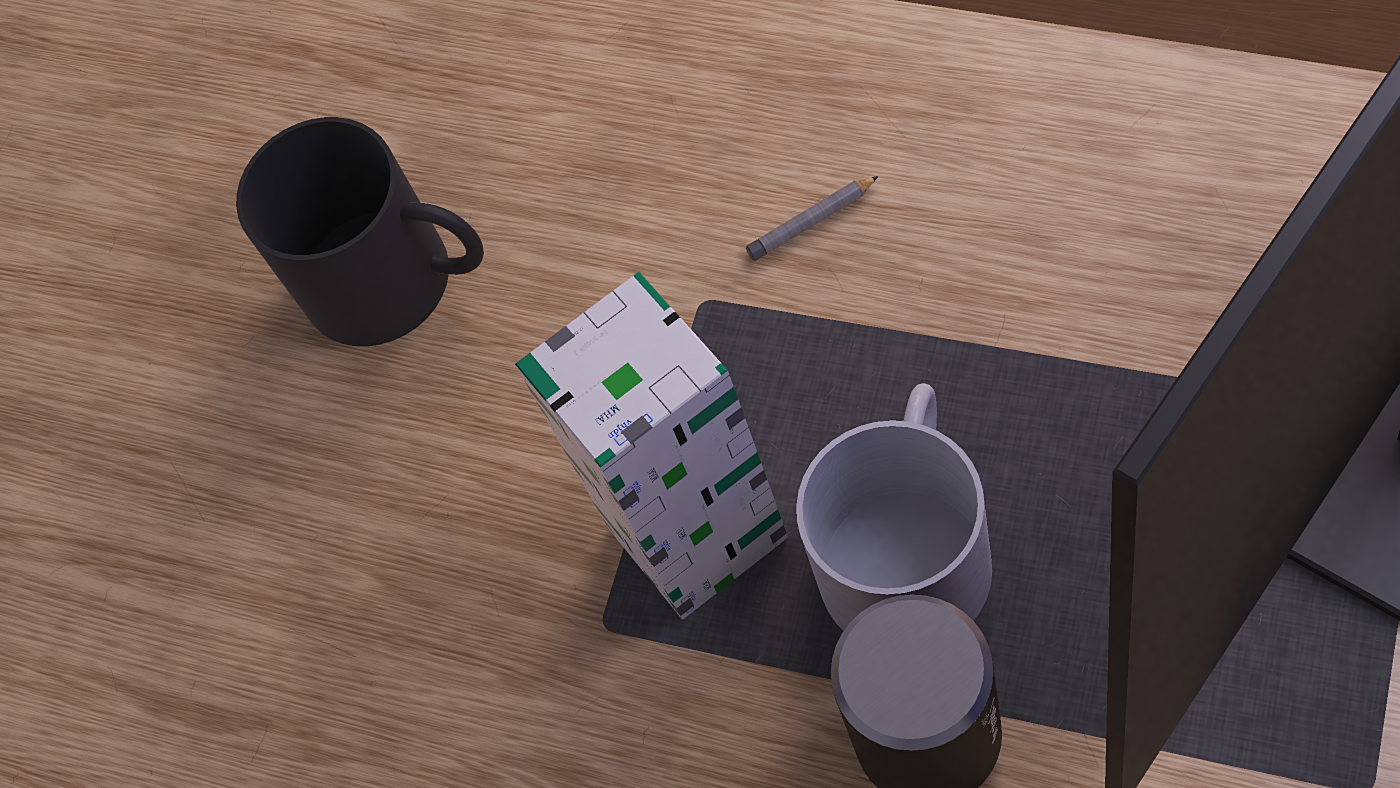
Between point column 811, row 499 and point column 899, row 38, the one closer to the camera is point column 811, row 499.
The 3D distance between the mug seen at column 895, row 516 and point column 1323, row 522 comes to 22cm.
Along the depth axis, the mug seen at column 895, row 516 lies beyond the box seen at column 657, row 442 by 16cm.
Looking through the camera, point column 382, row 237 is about 109cm away.
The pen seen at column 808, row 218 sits 115cm from the camera.
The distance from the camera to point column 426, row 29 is 126cm.
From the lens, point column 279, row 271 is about 111cm away.
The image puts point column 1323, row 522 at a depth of 102cm.
